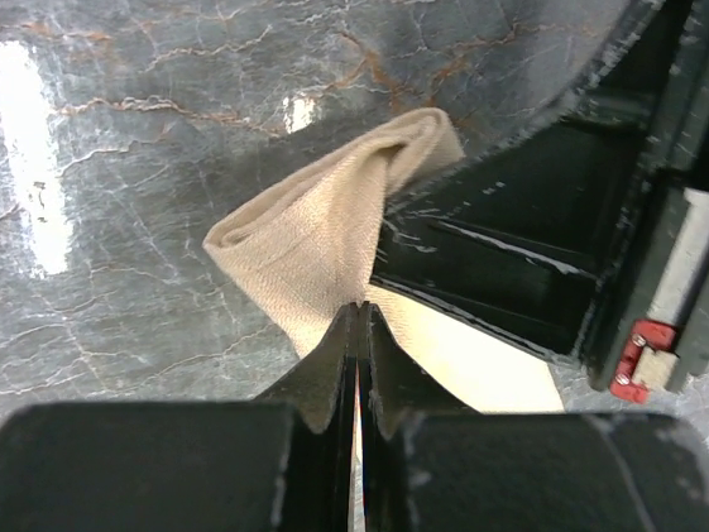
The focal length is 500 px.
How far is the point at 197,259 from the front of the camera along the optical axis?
159mm

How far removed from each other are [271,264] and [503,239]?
0.068 meters

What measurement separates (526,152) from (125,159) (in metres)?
0.109

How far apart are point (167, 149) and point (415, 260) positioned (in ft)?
0.257

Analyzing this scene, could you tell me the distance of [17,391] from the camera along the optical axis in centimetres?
15.6

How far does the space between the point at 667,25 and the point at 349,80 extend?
8.5 cm

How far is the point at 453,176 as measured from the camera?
0.135 meters

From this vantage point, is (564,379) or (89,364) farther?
(564,379)

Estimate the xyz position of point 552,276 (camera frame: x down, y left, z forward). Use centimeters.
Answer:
(0.3, -5.2, 12.8)

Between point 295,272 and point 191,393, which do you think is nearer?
point 295,272

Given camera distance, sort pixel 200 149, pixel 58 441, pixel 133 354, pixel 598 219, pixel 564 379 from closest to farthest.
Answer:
pixel 58 441
pixel 598 219
pixel 200 149
pixel 133 354
pixel 564 379

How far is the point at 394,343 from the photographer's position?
11.3 centimetres

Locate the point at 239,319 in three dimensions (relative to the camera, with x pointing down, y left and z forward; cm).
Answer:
(1.8, 4.0, 17.4)

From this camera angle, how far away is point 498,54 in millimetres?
165

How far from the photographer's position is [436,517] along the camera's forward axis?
0.030 metres

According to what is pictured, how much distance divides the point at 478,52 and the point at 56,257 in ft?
0.479

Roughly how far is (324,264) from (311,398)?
0.072 m

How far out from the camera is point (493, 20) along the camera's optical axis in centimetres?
16.0

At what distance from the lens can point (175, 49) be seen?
13.2 centimetres

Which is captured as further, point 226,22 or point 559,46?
point 559,46

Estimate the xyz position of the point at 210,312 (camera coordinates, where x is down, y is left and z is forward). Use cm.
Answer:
(1.6, 4.9, 16.8)

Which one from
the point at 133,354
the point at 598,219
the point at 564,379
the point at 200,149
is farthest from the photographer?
the point at 564,379

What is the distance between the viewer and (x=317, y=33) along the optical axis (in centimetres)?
14.3
